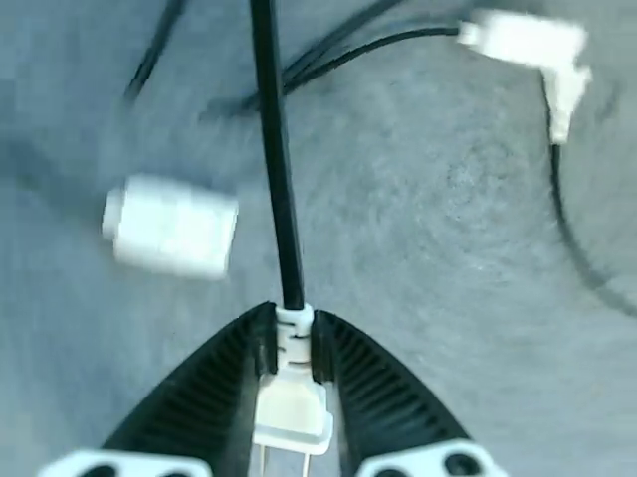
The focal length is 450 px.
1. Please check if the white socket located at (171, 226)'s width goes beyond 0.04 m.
yes
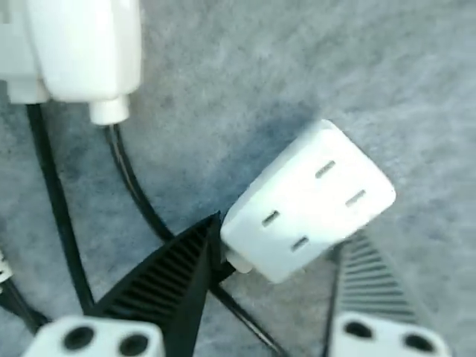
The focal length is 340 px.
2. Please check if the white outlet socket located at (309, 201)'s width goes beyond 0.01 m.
yes
